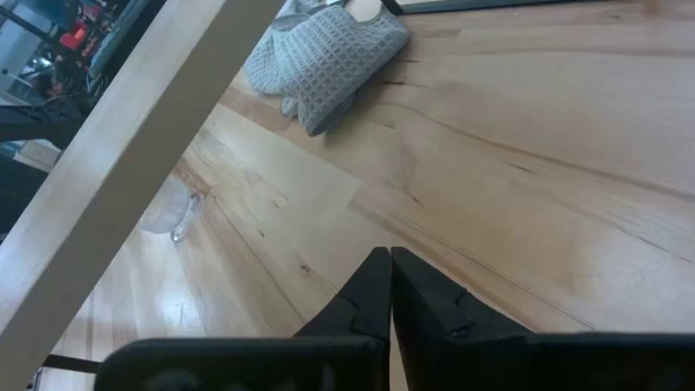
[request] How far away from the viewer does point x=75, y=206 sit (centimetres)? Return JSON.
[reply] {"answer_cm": 10.2}
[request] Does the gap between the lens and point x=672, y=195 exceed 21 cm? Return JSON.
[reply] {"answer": false}
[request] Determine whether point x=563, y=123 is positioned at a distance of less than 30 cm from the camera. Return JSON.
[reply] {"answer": true}
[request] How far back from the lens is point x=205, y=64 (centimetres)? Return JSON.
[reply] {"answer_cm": 9.2}
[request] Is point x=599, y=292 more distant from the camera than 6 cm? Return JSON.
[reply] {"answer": true}
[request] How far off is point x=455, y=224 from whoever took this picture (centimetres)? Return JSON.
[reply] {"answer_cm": 19.0}
